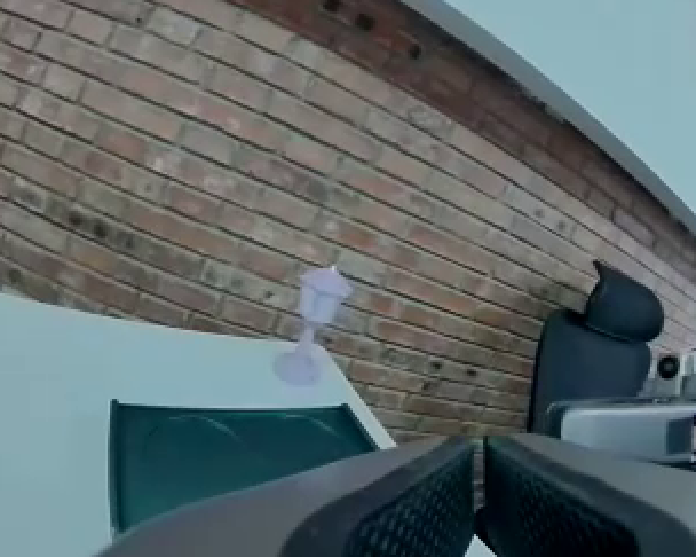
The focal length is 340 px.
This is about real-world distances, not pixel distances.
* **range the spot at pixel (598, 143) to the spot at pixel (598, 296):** 0.376m
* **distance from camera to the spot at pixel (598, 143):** 0.628m
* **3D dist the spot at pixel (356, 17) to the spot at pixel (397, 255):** 0.494m
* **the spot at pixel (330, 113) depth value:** 0.651m
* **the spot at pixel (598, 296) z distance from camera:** 0.595m
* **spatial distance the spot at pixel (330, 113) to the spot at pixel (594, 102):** 0.541m
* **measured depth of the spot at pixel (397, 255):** 0.741m
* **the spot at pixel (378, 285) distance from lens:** 0.757m
